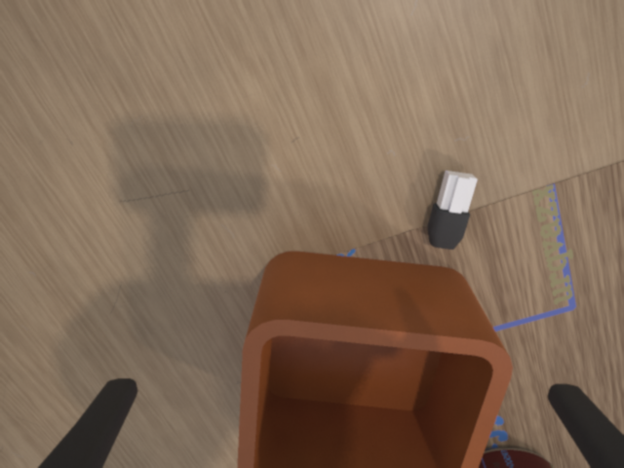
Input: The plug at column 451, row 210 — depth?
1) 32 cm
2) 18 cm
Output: 2
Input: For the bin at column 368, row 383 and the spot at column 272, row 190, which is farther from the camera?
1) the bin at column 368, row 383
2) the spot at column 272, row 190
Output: 1
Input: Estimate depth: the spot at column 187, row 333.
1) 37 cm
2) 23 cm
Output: 2
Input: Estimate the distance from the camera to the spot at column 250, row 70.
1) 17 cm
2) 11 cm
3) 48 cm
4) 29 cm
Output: 1
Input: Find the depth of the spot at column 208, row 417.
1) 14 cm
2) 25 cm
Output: 2
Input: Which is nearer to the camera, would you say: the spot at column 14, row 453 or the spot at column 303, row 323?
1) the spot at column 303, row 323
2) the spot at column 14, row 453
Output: 1
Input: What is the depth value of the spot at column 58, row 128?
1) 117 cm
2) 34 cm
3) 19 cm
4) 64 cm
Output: 3
